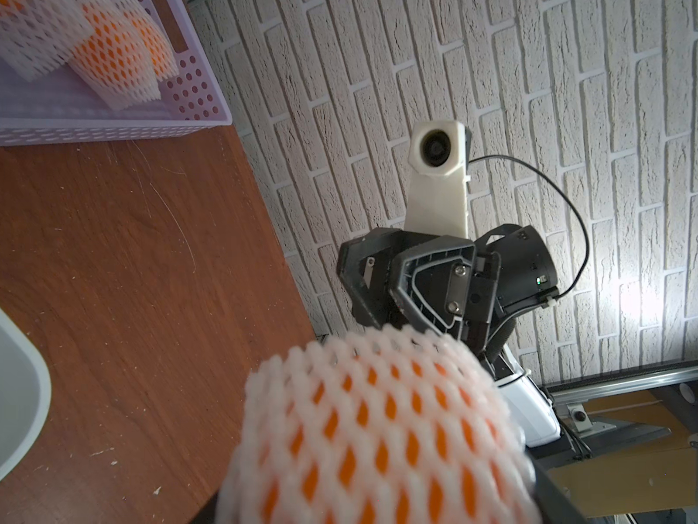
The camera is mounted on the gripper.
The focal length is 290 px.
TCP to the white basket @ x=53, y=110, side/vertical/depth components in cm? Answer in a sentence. The fingertips will meet the white basket after a gripper-frame move of 31.3 centimetres left, 9.0 centimetres up and 24.6 centimetres forward.
